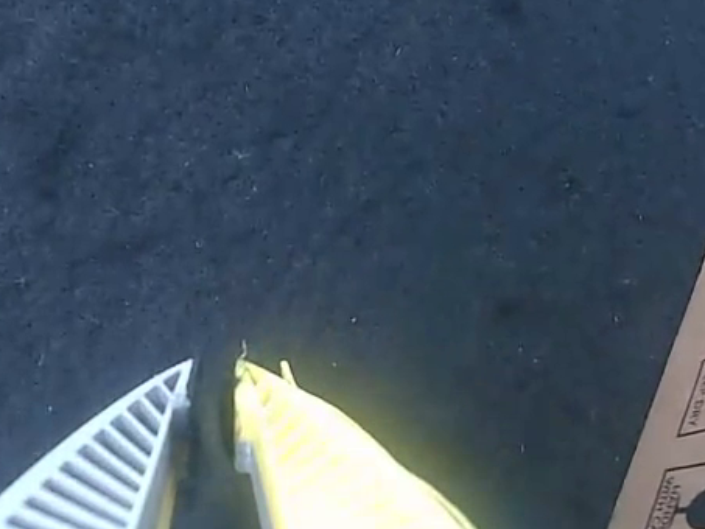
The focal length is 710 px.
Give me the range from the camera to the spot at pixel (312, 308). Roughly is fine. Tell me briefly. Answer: Close to 18 centimeters.
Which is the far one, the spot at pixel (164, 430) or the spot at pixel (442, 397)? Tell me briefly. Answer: The spot at pixel (442, 397) is more distant.
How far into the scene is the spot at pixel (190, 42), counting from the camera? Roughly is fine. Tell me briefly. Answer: Approximately 20 centimeters.
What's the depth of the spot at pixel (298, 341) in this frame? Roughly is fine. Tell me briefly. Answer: I'd estimate 17 centimeters.
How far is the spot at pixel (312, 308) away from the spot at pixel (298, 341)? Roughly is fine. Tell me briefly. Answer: I get 1 centimeter.
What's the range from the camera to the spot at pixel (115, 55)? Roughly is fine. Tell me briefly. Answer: It's about 19 centimeters away.
